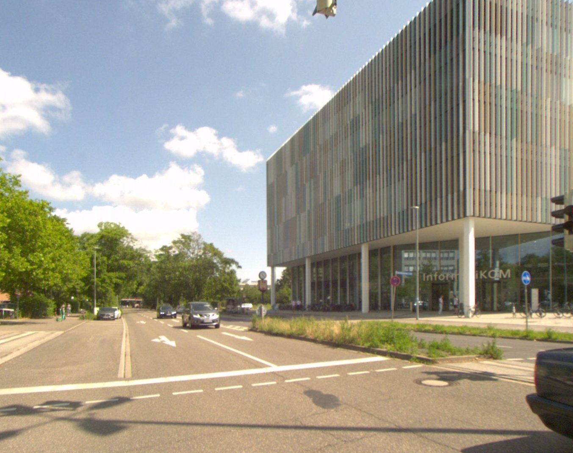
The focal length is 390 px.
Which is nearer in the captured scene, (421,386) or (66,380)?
(421,386)

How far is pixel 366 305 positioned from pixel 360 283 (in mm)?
9123

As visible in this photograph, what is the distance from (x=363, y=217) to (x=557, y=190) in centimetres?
1768

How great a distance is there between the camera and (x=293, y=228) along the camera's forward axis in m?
63.2

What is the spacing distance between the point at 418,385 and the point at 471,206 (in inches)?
1112

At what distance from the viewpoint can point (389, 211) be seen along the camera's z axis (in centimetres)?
4107

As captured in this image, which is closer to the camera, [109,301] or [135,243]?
[109,301]

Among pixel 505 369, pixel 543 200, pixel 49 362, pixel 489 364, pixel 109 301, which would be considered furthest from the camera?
pixel 109 301

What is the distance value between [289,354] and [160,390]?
204 inches

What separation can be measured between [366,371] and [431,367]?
4.69ft

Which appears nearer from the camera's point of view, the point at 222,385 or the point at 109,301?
the point at 222,385

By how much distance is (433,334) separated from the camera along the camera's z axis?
1942cm

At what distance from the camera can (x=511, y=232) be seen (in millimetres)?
39785

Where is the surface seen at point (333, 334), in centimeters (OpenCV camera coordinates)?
(156, 360, 1250)

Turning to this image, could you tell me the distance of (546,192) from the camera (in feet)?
117

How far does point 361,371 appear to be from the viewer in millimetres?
8600

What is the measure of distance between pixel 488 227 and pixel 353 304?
18727 mm

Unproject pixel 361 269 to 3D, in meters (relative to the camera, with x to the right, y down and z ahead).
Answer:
(10.22, 6.02, 53.57)

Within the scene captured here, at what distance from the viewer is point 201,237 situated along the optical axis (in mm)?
78782

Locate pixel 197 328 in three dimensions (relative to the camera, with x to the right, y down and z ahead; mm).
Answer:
(-5742, 6526, 23923)

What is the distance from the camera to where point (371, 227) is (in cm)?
4432

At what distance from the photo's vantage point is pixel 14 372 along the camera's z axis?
8616mm

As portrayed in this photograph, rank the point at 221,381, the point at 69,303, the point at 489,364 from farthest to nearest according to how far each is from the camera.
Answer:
the point at 69,303 → the point at 221,381 → the point at 489,364
